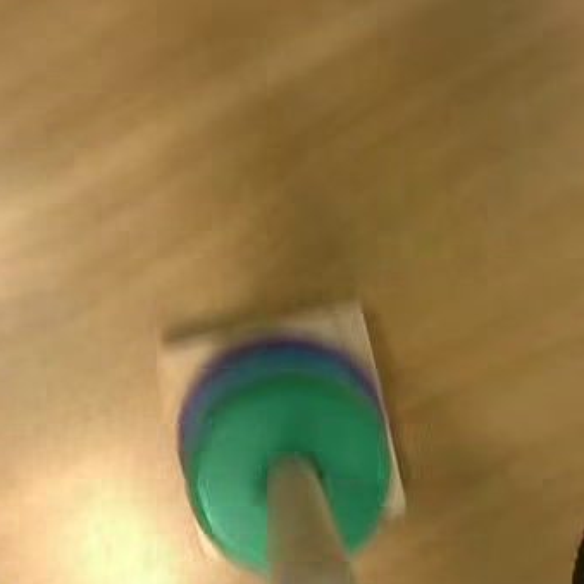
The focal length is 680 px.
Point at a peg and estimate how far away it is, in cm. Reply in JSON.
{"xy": [310, 557], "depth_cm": 11.0}
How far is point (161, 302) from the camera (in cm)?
27.9
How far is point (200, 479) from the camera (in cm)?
18.6
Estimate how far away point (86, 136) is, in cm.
27.4
